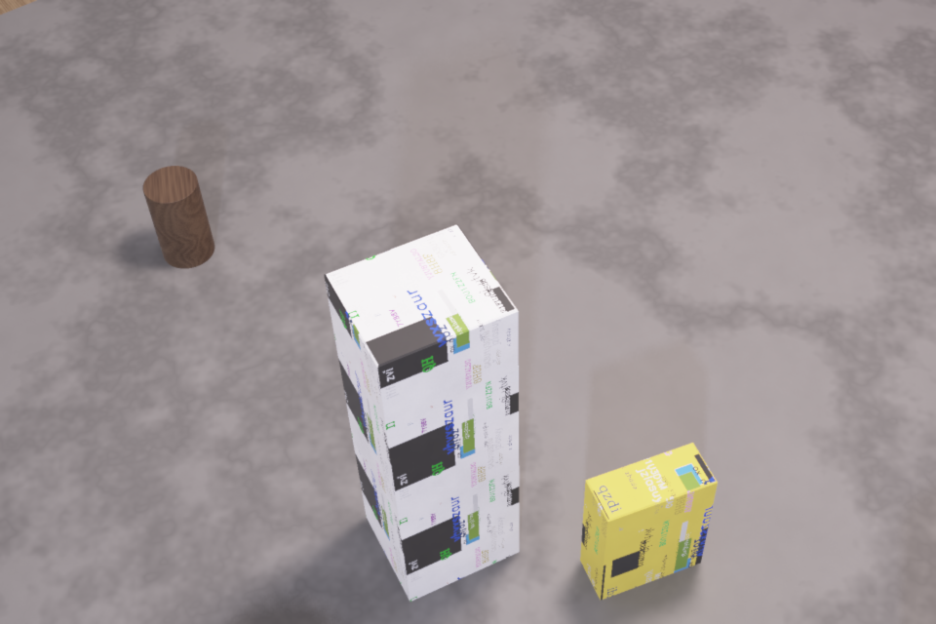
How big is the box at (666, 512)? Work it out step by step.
Physical span ≈ 8.4 cm
Edges: (581, 544), (714, 495)
Span in the image = sqrt((714 - 581)^2 + (544 - 495)^2) = 142 px
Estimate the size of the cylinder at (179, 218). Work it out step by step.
Physical span ≈ 7.7 cm
Edges: (165, 166), (192, 267)
Span in the image = sqrt((192 - 165)^2 + (267 - 166)^2) = 105 px
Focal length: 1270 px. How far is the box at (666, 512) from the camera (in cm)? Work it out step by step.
Depth = focal length * physical span / span in the image = 1270 * 8.4 / 142 = 75.1 cm
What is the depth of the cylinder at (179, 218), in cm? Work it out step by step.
Depth = focal length * physical span / span in the image = 1270 * 7.7 / 105 = 93.1 cm
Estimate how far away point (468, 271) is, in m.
0.619
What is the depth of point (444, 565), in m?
0.739
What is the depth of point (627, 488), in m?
0.694
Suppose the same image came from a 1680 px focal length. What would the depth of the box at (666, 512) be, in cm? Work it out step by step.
Depth = focal length * physical span / span in the image = 1680 * 8.4 / 142 = 99.4 cm
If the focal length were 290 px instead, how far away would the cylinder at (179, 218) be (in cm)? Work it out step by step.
Depth = focal length * physical span / span in the image = 290 * 7.7 / 105 = 21.3 cm
